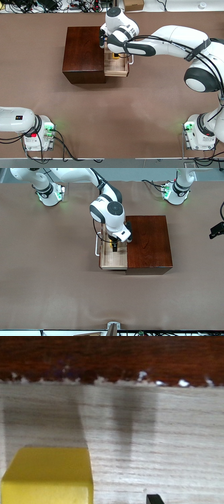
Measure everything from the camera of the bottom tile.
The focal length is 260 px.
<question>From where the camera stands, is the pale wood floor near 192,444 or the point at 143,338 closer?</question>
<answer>The point at 143,338.</answer>
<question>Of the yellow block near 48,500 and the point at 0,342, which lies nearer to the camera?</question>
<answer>The point at 0,342.</answer>
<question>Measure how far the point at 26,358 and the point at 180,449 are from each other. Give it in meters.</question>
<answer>Approx. 0.140 m.</answer>
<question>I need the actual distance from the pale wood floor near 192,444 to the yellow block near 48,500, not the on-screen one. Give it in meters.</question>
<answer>Approx. 0.110 m.</answer>
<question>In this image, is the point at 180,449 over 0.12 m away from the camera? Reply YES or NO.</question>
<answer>YES.</answer>
